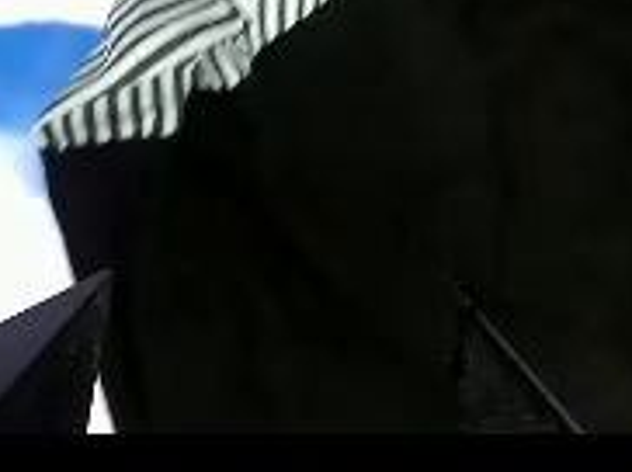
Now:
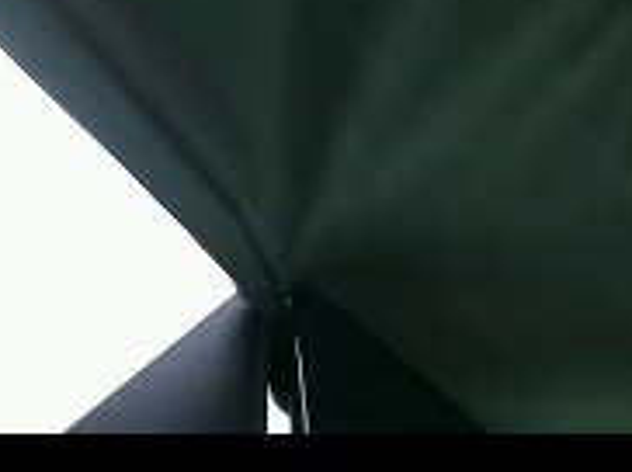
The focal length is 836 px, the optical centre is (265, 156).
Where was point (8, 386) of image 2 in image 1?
out of view
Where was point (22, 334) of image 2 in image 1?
out of view
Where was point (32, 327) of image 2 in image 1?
out of view
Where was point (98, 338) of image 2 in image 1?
out of view
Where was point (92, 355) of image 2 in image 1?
out of view
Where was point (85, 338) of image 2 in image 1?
out of view
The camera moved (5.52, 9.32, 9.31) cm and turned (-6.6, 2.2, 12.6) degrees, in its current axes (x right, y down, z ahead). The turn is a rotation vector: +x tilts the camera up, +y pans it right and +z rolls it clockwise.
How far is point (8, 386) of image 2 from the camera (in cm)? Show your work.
Same point in image 1: out of view, so can't triangulate
Depth: about 28.5 cm
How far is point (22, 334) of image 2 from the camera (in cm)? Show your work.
Same point in image 1: out of view, so can't triangulate
Depth: about 28.3 cm
